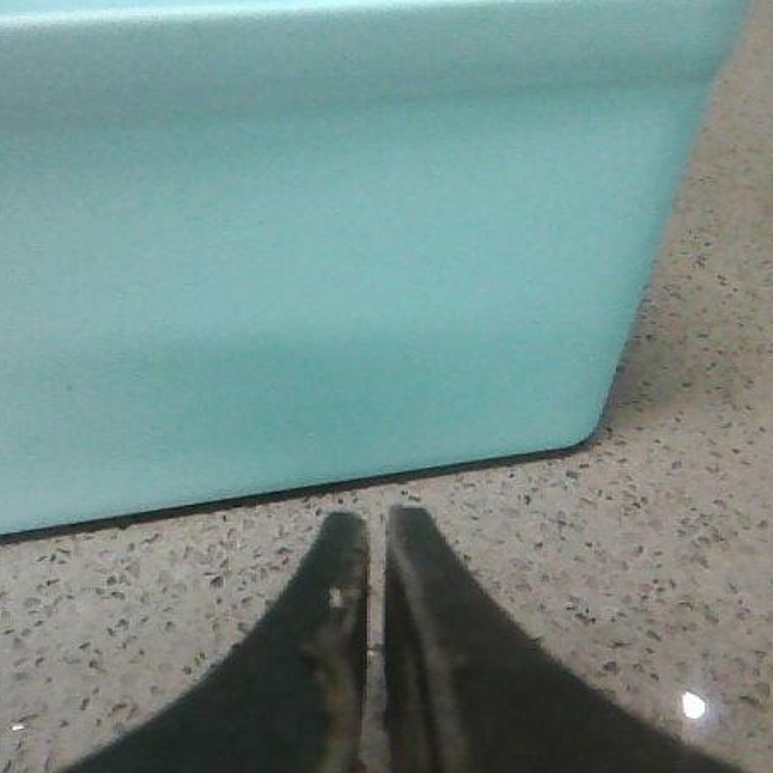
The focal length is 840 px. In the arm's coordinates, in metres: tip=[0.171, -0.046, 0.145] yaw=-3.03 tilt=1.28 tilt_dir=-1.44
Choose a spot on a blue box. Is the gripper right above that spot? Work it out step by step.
Blue box: at (238, 272)
Going straight down, the gripper lands at: (375, 758)
Error right in the image ≈ -0.022 m
Error up in the image ≈ 0.053 m
Image right, in the arm's axes = (cos(yaw), sin(yaw)) = (cos(-3.03), sin(-3.03)) = (-0.994, -0.111)
Image up, in the arm's axes = (-sin(yaw), cos(yaw)) = (0.111, -0.994)
Move = error right × image right + error up × image up = -0.022 × (-0.994, -0.111) + 0.053 × (0.111, -0.994) = (0.028, -0.050) m
New position = tip + move = (0.171, -0.046) + (0.028, -0.050) = (0.199, -0.096) m
Distance to move = √(0.028² + (-0.050)²) = 0.057 m
Lined up (within 0.02 m)? 0.057 ≥ 0.02, so no
